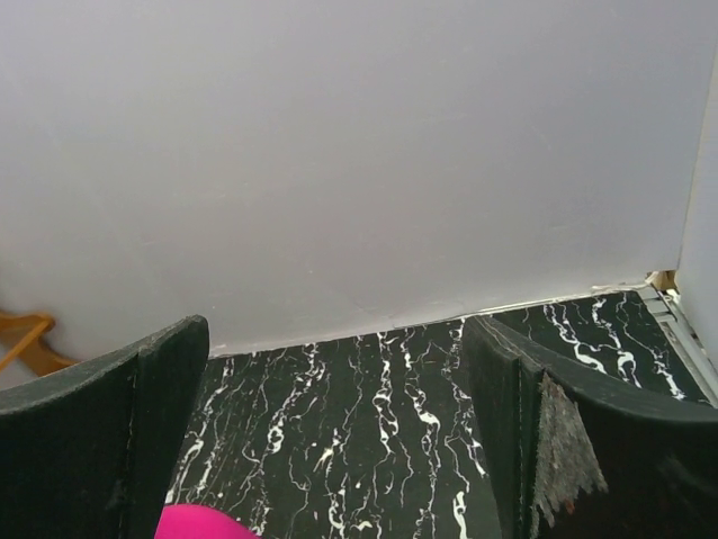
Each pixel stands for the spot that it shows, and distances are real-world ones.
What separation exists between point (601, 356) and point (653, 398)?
0.563m

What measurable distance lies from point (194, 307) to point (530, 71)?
2.048 ft

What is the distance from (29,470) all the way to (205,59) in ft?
1.858

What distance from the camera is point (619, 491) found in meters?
0.067

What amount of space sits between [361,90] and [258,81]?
0.128 meters

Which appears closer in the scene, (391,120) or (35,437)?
(35,437)

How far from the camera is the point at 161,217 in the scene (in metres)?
0.671

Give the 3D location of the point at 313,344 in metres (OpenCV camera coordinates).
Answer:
(-0.078, 0.128, 0.753)

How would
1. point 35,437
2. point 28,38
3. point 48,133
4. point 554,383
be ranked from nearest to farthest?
point 35,437
point 554,383
point 28,38
point 48,133

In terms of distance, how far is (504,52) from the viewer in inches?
19.87

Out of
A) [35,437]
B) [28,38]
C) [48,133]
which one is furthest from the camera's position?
[48,133]

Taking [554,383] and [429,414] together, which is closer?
[554,383]

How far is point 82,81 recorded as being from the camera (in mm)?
560

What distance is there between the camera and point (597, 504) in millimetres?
73

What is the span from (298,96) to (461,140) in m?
0.213

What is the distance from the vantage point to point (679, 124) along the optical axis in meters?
0.531

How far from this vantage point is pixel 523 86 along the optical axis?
1.718 feet

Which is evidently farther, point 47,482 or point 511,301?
point 511,301

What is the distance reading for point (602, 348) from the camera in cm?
57.8

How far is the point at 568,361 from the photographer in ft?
0.331

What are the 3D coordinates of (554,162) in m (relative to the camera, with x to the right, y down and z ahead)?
(0.254, -0.139, 0.573)

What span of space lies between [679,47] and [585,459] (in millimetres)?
588

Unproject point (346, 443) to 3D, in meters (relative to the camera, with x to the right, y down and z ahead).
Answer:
(-0.017, 0.230, 0.580)
